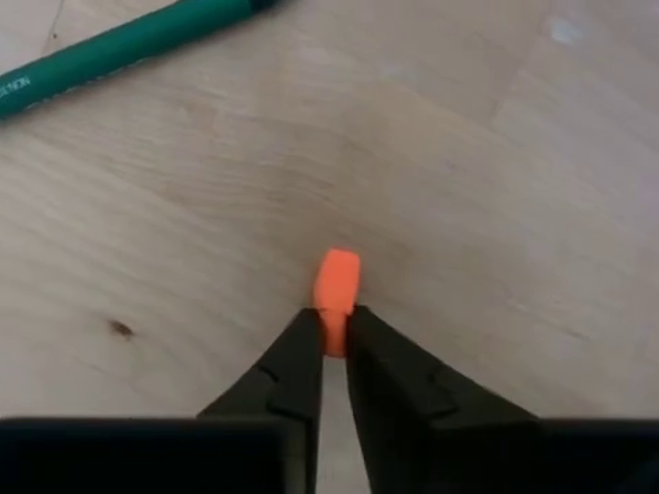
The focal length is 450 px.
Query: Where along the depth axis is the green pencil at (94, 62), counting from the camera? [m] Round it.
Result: It's about 0.09 m away.
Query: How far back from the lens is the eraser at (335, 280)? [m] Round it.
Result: About 0.10 m.
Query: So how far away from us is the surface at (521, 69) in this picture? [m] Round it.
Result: The surface at (521, 69) sits about 0.10 m away.
